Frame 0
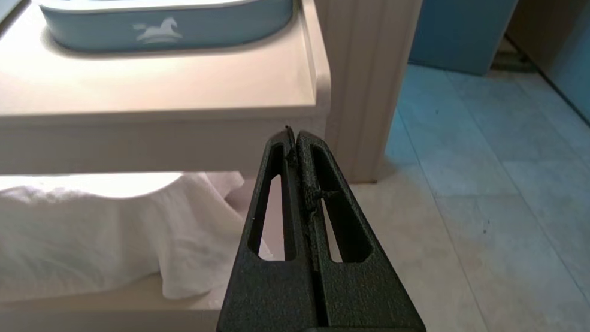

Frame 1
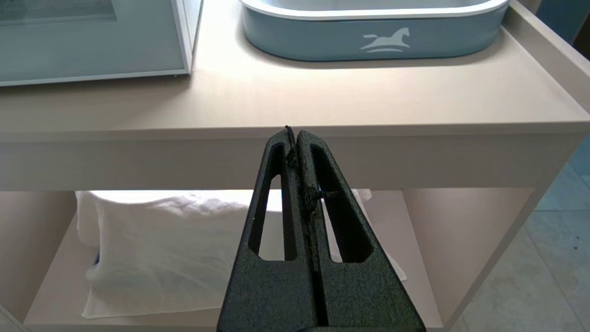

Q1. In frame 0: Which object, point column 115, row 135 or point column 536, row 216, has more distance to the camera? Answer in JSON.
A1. {"answer": "point column 536, row 216"}

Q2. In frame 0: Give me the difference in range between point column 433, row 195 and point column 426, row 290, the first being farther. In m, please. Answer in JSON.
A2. {"answer_m": 0.24}

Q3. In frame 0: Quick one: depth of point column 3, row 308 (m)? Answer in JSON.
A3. {"answer_m": 0.75}

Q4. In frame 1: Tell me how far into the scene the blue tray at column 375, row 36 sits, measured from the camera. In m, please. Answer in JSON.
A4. {"answer_m": 0.46}

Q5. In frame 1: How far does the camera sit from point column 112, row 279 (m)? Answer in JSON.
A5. {"answer_m": 0.74}

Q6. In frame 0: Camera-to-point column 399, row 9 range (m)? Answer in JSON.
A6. {"answer_m": 1.03}

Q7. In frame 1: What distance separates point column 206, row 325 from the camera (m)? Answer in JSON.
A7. {"answer_m": 0.75}

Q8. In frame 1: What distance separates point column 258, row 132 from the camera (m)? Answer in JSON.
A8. {"answer_m": 0.39}

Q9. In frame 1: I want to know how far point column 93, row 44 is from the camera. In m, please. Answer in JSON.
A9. {"answer_m": 0.40}

